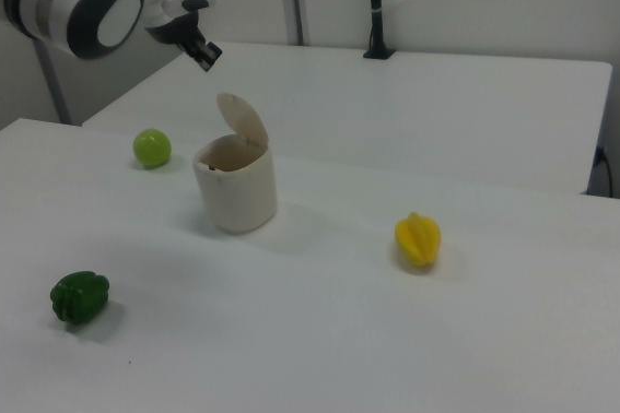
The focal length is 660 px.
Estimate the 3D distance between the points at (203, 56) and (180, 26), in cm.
7.1
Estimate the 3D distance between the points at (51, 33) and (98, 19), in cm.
6.0
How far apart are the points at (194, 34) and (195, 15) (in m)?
0.026
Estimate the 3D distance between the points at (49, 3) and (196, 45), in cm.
23.9
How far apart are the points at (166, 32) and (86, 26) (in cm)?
17.3
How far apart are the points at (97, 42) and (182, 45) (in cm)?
21.1
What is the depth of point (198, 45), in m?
0.928
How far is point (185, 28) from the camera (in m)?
0.892
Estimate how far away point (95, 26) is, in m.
0.725
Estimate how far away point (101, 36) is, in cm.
73.7
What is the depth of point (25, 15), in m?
0.747
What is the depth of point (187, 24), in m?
0.889
